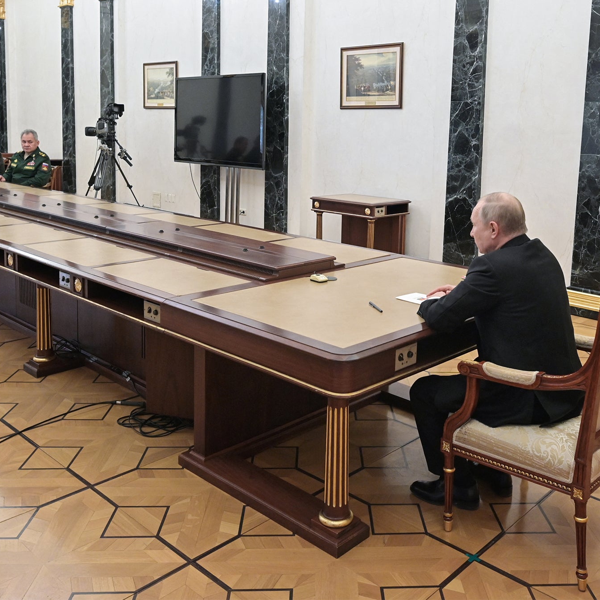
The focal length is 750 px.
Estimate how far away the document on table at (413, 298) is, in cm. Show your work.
Edges: (395, 298), (427, 298)
True size ~ 11.9 cm
Size in the image = 427 - 395 = 32 px
Depth = focal length * true size / size in the image = 750 * 11.9 / 32 = 278.9 cm
